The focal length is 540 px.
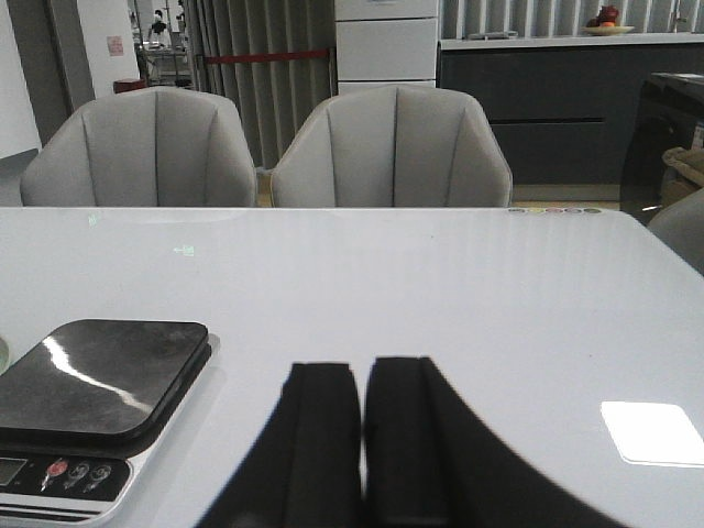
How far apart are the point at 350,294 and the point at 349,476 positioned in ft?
1.714

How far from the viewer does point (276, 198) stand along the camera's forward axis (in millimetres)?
1088

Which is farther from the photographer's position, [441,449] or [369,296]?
[369,296]

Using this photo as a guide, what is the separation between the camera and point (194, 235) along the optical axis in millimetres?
794

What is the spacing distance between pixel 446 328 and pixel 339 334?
4.07 inches

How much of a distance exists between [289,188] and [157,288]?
0.501 metres

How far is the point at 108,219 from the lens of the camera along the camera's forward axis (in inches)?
34.62

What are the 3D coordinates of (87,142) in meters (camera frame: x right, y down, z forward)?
(-0.555, -0.231, 1.160)

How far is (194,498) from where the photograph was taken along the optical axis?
1.113 ft

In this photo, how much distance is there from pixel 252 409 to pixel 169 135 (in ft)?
2.980

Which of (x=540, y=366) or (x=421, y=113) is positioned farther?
(x=421, y=113)

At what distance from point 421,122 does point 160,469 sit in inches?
35.33

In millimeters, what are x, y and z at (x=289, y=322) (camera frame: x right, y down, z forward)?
(-59, 72, 546)

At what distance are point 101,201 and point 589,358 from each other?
104.6cm

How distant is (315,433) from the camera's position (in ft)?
0.274

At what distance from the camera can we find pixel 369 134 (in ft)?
3.744

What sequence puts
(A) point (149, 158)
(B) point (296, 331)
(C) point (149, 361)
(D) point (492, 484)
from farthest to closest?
1. (A) point (149, 158)
2. (B) point (296, 331)
3. (C) point (149, 361)
4. (D) point (492, 484)

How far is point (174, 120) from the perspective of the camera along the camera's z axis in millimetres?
1180

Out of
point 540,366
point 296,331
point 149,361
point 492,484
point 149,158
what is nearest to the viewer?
point 492,484

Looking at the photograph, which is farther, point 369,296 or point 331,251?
point 331,251

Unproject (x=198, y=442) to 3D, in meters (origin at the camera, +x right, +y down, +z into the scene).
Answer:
(-0.106, 0.135, 0.386)

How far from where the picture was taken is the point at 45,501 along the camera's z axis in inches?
12.39

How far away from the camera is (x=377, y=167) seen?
45.18 inches
